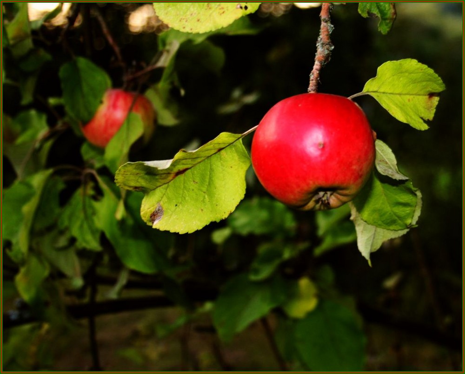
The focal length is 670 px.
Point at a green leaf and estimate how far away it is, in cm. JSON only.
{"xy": [190, 184], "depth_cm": 38.8}
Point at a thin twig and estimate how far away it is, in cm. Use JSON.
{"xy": [92, 323], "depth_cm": 69.8}
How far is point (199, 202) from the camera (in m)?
0.389
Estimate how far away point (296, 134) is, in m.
0.368
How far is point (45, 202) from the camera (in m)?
0.607
